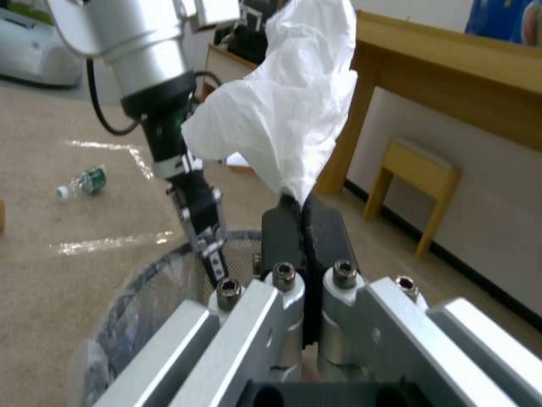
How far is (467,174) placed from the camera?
1.468 m

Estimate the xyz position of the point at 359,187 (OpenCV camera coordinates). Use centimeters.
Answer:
(61.2, -8.1, 191.5)

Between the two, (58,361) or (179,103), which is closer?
(179,103)

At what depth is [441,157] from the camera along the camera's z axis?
4.570 ft

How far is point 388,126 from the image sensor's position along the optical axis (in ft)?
5.834

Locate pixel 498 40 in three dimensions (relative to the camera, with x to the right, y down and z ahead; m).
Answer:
(0.891, -0.478, 1.078)

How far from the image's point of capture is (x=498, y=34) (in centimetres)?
107.3

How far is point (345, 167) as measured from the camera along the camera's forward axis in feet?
6.186

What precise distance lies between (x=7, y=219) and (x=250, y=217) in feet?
2.517

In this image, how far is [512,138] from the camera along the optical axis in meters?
1.277

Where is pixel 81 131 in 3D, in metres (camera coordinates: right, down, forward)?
(-0.904, -0.252, 1.279)

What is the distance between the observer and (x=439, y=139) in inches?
61.67

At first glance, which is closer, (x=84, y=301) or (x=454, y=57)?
(x=84, y=301)

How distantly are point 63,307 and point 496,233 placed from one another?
1770 millimetres

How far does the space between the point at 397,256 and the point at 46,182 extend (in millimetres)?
1476

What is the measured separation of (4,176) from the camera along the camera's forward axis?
85.3 centimetres

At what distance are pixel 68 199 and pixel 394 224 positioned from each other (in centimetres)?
165.0

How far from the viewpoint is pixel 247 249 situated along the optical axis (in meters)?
0.324

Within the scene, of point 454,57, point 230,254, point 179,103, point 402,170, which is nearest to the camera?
point 179,103

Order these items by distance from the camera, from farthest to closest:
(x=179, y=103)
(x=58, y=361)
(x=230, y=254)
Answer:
1. (x=58, y=361)
2. (x=230, y=254)
3. (x=179, y=103)

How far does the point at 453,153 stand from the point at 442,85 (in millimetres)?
293

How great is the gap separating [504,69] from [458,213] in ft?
2.040

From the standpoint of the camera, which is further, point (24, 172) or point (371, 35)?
point (371, 35)
